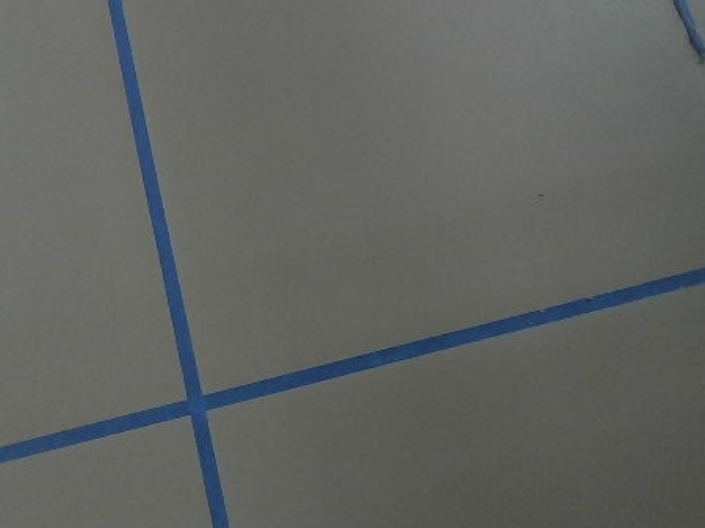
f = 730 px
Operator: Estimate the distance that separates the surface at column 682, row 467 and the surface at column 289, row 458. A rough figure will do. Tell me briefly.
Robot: Straight line: 0.25 m.
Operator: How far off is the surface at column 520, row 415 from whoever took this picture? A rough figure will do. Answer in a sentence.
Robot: The surface at column 520, row 415 sits about 0.48 m away.
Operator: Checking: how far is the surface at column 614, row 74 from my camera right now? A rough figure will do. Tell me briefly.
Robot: Looks like 0.53 m.
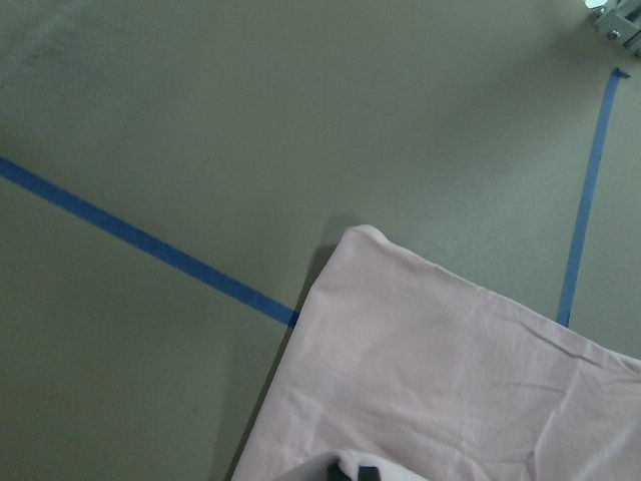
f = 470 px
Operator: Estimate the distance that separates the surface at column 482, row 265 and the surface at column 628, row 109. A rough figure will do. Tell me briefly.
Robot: Straight line: 0.23 m.
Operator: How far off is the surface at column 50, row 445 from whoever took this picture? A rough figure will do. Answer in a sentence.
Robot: The surface at column 50, row 445 sits about 0.23 m away.
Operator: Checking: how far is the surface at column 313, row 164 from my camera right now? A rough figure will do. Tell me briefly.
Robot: Looks like 0.32 m.
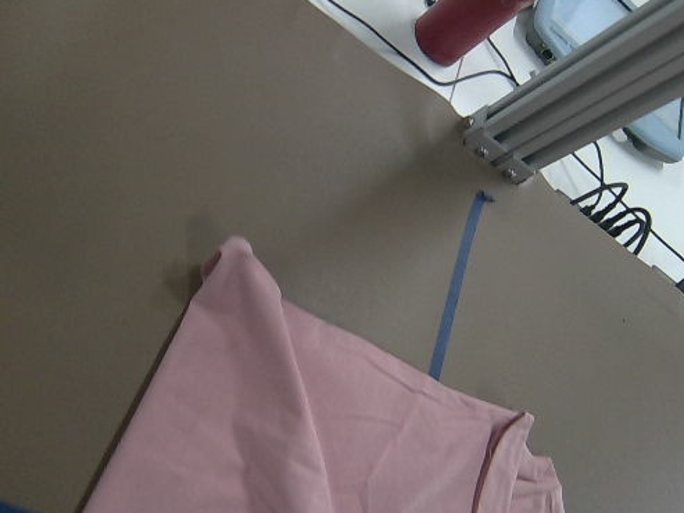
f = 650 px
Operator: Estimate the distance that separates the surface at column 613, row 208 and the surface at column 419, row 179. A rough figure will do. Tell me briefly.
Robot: Straight line: 0.35 m.
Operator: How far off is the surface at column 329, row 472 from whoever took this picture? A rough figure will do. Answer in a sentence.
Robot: The surface at column 329, row 472 sits about 0.38 m away.
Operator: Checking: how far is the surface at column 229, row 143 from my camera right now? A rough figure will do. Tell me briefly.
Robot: Looks like 0.41 m.
